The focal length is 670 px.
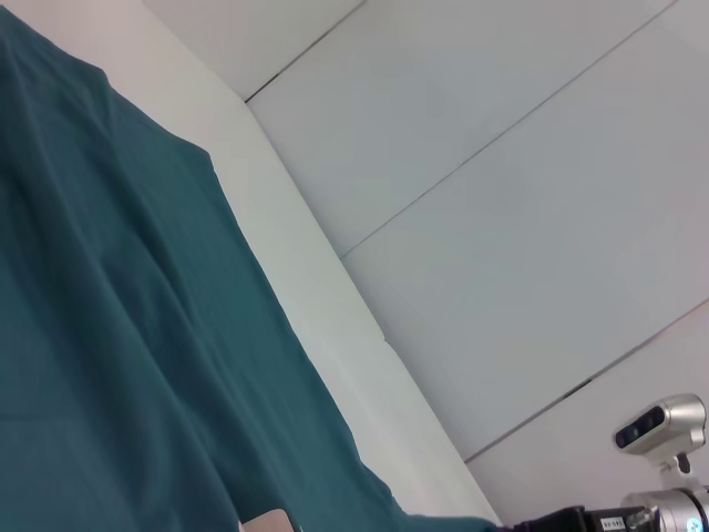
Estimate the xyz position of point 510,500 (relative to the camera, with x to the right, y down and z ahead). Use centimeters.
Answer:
(22.1, 31.1, 92.2)

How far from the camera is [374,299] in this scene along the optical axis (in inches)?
42.91

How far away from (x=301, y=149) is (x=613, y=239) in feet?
1.85

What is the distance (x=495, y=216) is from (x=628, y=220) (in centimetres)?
18.8

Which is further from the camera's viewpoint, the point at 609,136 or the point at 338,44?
the point at 338,44

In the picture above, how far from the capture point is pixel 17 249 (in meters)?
0.34

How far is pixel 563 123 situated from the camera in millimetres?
1045

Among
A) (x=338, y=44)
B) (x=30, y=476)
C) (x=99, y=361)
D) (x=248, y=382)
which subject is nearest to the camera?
(x=30, y=476)

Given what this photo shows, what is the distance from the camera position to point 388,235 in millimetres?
1116

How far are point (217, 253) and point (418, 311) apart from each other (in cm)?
52.0

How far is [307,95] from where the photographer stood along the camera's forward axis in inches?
49.68

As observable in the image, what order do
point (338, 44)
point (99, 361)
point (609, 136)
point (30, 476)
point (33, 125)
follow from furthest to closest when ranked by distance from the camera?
point (338, 44), point (609, 136), point (33, 125), point (99, 361), point (30, 476)

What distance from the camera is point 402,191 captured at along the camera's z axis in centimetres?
112.8

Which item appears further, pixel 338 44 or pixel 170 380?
pixel 338 44

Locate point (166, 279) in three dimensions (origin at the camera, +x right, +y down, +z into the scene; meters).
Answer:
(-0.119, 0.006, 0.448)

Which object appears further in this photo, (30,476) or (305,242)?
(305,242)

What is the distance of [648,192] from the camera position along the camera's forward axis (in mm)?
962

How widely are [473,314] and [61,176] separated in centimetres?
70.3

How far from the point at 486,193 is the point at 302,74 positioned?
445mm

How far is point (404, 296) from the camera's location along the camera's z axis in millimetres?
1071

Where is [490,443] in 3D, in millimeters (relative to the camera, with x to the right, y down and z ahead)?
(201, 243, 952)

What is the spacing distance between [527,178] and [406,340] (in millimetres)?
312

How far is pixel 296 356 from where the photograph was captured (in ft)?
1.93
